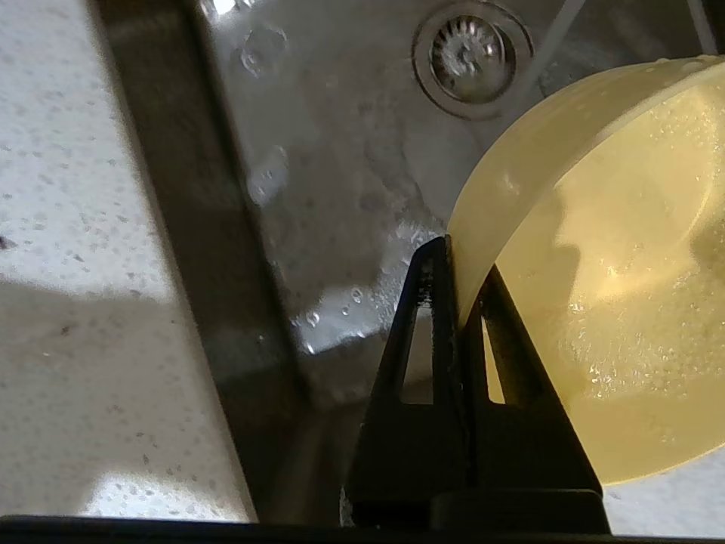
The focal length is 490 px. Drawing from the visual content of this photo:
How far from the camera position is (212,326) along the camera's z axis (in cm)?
25.1

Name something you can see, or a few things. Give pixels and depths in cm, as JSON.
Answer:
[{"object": "wet bowl", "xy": [670, 264], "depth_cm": 16.2}]

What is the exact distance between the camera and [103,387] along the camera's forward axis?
219mm

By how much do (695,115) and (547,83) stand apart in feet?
1.23

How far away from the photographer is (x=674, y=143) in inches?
5.54

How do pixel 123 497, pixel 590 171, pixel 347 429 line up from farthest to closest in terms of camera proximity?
pixel 347 429 > pixel 123 497 > pixel 590 171

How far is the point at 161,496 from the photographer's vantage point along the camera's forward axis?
0.714 feet

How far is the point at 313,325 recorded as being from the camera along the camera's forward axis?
0.44 metres

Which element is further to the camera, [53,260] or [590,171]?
[53,260]

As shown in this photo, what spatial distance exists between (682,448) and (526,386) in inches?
3.67

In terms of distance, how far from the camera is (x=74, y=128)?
22.8 centimetres

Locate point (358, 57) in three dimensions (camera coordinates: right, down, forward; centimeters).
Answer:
(-0.3, -20.0, 46.1)

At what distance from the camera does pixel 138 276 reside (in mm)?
224

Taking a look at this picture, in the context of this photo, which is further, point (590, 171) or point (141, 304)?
point (141, 304)

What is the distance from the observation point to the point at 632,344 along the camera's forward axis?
0.16 m

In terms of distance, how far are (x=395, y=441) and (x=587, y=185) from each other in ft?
0.38

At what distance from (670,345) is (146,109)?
26.3cm

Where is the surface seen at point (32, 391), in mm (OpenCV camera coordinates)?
(-141, 51, 217)
